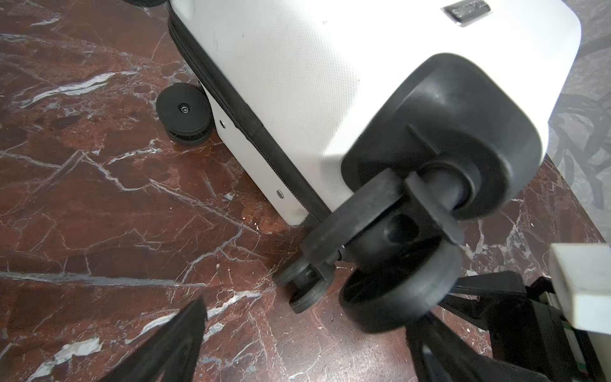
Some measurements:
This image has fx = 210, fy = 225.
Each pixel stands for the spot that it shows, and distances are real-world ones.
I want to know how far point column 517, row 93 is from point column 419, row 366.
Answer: 12.8 cm.
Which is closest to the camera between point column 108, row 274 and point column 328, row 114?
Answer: Point column 328, row 114.
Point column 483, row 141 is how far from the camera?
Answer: 9.0 cm.
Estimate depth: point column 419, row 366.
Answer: 8.3 cm.
